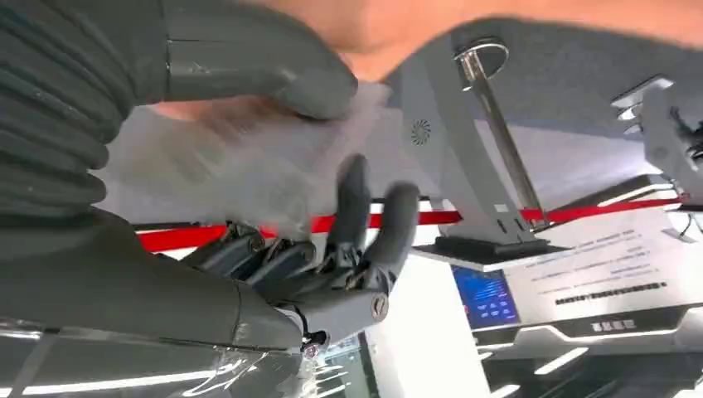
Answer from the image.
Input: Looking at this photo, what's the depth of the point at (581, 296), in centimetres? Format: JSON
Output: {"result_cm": 727.7}
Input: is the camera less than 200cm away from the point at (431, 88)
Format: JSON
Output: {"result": true}
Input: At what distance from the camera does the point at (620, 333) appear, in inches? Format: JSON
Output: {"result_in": 268.1}
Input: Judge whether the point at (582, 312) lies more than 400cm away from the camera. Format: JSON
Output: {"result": true}
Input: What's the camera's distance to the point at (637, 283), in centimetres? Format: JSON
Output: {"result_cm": 663.7}
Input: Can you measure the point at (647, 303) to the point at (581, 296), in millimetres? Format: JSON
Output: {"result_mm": 1055}
